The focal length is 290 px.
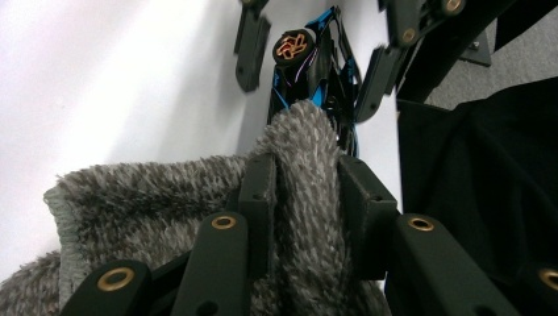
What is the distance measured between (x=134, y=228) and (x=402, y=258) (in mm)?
94

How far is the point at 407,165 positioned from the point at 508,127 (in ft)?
0.367

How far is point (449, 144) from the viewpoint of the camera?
0.303m

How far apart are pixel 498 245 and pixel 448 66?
0.306 metres

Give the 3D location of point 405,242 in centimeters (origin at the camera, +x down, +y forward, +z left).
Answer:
(1.9, 6.4, -2.9)

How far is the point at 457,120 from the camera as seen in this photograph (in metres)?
0.332

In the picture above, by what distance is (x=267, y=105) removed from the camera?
0.198 meters

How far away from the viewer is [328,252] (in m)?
0.081

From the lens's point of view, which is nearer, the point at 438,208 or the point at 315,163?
the point at 315,163

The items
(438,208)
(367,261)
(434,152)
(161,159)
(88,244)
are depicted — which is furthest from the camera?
(434,152)

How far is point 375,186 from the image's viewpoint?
0.262 ft

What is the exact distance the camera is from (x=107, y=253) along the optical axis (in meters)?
0.101

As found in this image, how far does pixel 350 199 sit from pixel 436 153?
0.265 metres

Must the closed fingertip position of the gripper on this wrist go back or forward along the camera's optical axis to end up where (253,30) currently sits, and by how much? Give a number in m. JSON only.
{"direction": "forward", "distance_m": 0.031}

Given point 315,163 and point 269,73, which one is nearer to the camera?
point 315,163

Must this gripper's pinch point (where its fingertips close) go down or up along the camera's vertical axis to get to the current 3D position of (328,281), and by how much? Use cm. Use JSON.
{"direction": "down", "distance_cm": 2.7}

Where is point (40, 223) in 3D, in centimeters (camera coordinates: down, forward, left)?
(3.4, 15.0, 12.7)

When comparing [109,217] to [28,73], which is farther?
[28,73]

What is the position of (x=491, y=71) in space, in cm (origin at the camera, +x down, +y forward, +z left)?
(-35.5, 116.3, -87.3)

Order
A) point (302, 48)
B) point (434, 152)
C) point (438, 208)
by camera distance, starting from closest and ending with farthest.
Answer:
1. point (302, 48)
2. point (438, 208)
3. point (434, 152)

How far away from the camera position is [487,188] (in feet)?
0.848

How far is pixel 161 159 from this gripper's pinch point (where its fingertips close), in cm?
10.0

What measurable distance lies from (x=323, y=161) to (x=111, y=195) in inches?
3.14

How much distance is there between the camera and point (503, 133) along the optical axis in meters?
0.287

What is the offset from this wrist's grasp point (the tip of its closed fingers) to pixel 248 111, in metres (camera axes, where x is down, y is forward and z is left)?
(-0.039, 0.080, 0.031)

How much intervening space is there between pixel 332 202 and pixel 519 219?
0.234m

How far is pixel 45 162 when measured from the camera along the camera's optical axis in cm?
16.2
